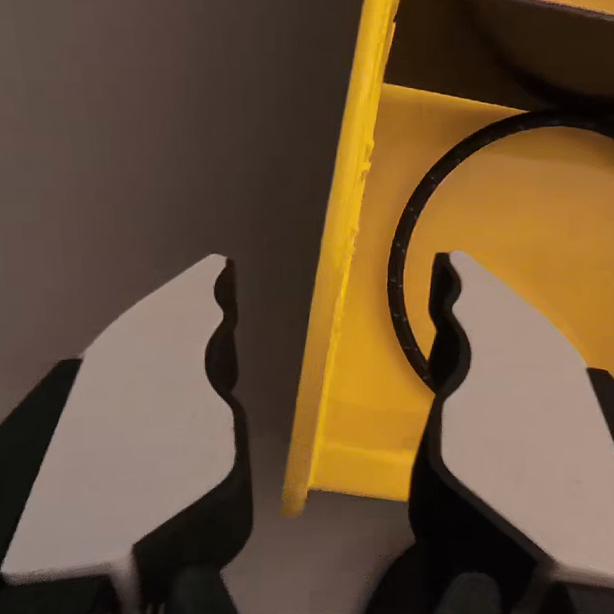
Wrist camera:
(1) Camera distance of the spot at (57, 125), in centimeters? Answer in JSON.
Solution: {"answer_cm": 21.7}
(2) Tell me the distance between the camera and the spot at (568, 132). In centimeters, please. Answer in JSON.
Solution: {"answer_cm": 21.6}
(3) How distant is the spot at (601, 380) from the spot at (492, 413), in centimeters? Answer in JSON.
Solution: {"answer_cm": 2.2}
